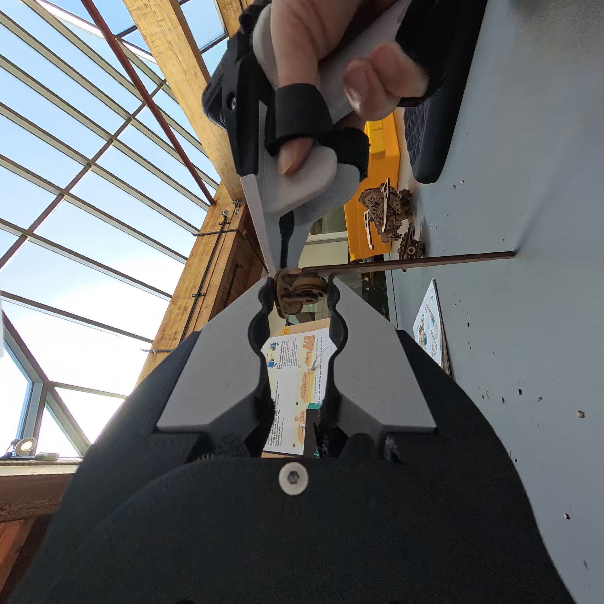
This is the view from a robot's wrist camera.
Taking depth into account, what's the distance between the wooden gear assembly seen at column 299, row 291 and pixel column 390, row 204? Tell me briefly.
About 279 millimeters.
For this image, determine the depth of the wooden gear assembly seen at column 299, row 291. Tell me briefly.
Roughly 142 millimeters from the viewpoint.
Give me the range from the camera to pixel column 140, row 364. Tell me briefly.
3851 millimeters.
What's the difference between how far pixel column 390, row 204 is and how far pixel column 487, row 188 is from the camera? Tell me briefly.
Just about 209 millimeters.
